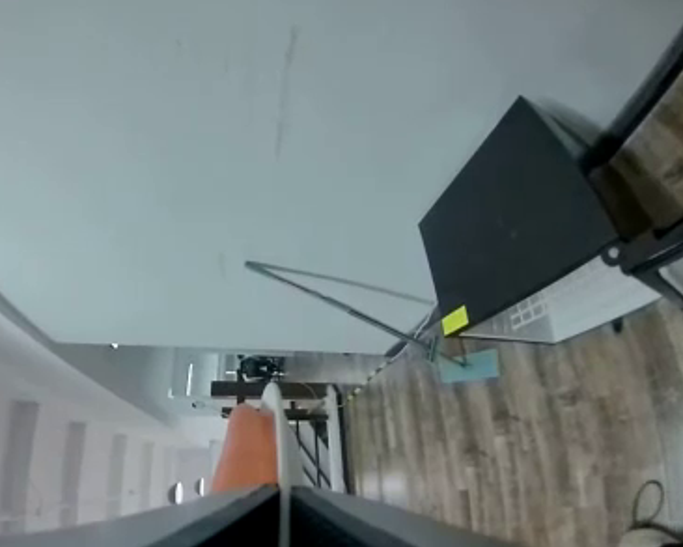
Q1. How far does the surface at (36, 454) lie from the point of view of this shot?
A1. It's 163 cm away.

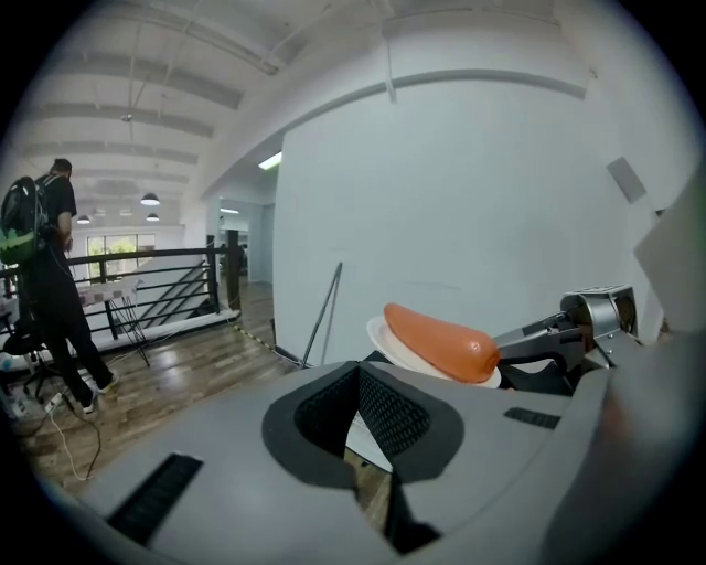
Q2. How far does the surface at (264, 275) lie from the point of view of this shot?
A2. It's 464 cm away.

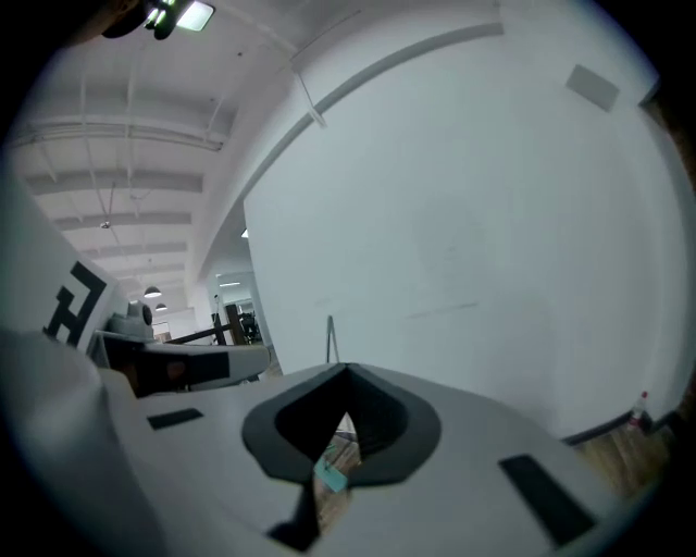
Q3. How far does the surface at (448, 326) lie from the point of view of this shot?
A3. It's 55 cm away.

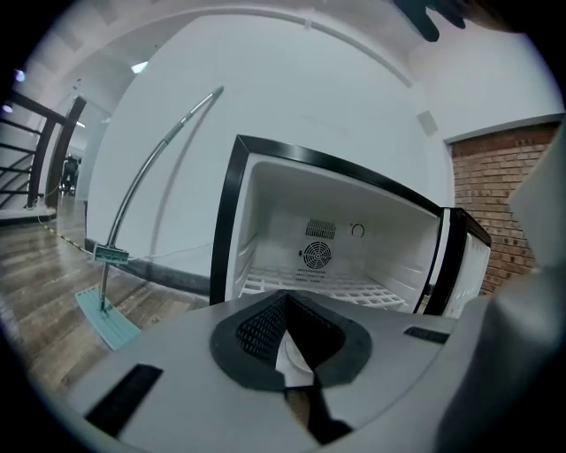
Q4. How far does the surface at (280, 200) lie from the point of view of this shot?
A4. It's 34 cm away.

